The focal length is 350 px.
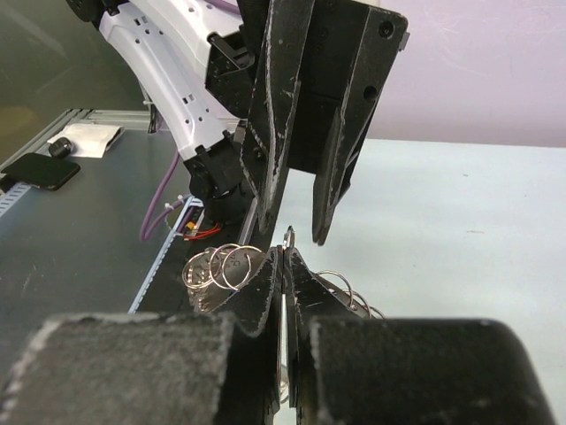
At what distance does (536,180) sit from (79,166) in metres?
0.88

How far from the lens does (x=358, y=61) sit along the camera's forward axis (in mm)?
181

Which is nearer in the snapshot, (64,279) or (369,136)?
(64,279)

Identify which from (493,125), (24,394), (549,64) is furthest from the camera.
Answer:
(493,125)

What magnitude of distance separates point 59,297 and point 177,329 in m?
0.57

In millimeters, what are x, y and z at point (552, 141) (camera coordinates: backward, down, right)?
(-695, -149, 540)

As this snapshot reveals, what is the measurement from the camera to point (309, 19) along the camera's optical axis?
177 millimetres

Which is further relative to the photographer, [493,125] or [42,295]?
[493,125]

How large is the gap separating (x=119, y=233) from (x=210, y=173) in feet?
0.71

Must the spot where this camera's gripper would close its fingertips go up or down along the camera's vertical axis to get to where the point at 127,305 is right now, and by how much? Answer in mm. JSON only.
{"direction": "down", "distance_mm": 110}

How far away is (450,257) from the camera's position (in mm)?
503

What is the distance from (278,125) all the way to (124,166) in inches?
24.67

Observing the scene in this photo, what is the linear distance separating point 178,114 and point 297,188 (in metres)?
0.26

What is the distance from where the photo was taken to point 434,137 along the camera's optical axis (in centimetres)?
73.9

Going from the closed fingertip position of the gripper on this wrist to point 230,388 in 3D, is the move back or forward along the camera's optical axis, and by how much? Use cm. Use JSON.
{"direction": "back", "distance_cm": 11.2}

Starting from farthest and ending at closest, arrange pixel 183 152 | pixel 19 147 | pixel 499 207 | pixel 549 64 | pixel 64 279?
pixel 19 147 > pixel 549 64 > pixel 499 207 > pixel 64 279 > pixel 183 152

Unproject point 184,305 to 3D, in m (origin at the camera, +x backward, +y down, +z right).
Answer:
(-0.469, 0.124, -0.140)

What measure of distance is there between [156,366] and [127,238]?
59.0cm

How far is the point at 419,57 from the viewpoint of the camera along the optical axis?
0.63m

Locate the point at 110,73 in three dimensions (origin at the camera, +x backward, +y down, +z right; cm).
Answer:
(-83.5, -34.3, -43.0)

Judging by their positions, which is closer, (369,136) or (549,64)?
(549,64)

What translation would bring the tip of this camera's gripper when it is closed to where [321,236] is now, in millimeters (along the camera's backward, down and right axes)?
(-23, -6, 18)

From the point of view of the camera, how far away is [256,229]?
1.878 feet

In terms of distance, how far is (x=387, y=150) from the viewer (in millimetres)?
687

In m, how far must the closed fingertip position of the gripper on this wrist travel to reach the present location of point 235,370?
0.11

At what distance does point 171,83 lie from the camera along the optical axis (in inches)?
17.44

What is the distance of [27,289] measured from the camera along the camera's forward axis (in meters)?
0.51
